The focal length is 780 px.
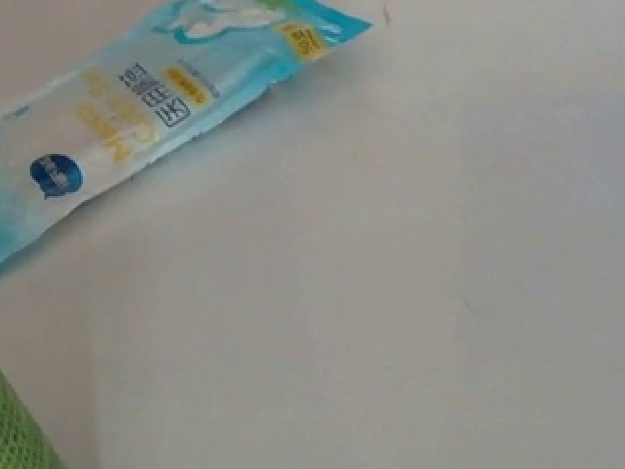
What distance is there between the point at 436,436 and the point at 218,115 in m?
0.146

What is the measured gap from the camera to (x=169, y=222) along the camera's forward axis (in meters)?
0.262

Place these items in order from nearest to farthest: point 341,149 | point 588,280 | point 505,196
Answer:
point 588,280, point 505,196, point 341,149

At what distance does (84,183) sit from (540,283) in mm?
153

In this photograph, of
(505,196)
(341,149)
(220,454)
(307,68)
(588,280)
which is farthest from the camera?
(307,68)

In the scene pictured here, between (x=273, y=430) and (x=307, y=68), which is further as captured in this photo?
(x=307, y=68)

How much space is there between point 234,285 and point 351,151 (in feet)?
0.232

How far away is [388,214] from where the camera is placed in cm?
25.1

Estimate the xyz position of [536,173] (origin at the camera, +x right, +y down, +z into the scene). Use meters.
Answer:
(0.072, -0.019, 0.256)

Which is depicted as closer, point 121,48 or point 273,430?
point 273,430

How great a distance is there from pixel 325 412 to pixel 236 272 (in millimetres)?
60

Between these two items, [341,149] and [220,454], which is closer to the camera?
[220,454]

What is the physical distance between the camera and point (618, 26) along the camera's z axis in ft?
1.024

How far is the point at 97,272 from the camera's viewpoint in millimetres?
248

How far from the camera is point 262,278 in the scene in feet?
0.780

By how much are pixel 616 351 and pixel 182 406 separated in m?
0.115

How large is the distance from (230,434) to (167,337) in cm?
4.0

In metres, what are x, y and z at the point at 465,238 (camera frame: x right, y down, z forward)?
(0.046, 0.001, 0.239)

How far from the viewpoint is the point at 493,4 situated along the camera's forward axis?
33.6 cm

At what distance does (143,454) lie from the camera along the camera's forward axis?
0.646ft

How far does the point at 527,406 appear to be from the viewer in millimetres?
195

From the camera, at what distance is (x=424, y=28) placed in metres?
0.330

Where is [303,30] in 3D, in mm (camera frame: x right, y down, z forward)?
(-4, -78, 306)
